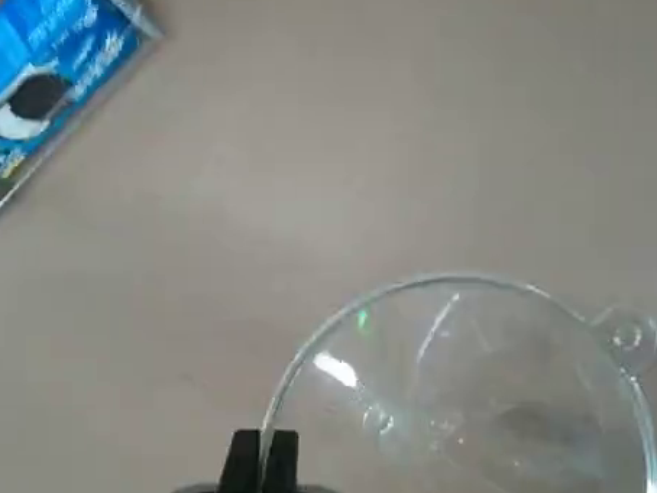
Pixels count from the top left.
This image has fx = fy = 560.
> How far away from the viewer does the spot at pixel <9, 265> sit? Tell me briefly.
Looks like 47.6 cm.
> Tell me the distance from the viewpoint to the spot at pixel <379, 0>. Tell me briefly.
39.9 cm or so.
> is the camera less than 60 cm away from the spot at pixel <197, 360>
Yes
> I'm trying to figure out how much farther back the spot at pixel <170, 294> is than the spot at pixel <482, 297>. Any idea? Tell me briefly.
24.7 cm behind.
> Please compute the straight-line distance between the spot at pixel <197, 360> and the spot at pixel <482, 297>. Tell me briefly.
Just about 29.0 cm.
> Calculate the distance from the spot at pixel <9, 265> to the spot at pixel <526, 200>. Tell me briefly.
That's roughly 42.3 cm.
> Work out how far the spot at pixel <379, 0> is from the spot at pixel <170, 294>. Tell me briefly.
Roughly 26.3 cm in a straight line.
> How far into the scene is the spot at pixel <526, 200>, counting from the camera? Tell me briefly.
Estimated at 36.8 cm.
